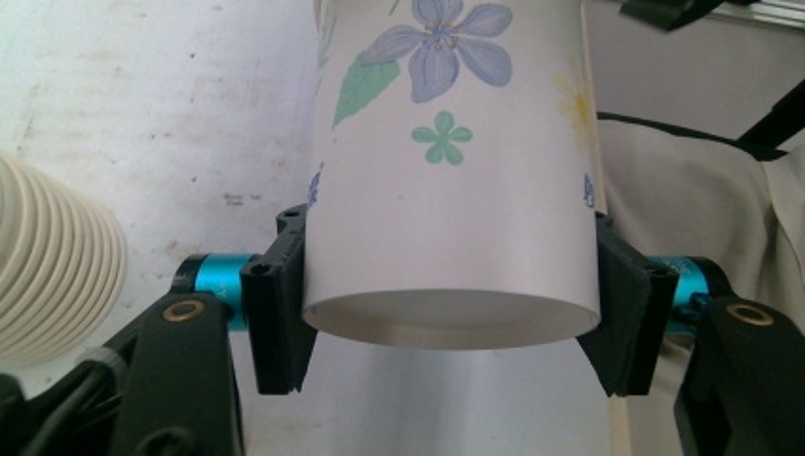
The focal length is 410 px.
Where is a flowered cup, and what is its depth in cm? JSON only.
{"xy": [454, 179], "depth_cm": 5.7}
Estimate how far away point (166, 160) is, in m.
0.19
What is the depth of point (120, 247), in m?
0.17
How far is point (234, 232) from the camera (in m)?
0.18
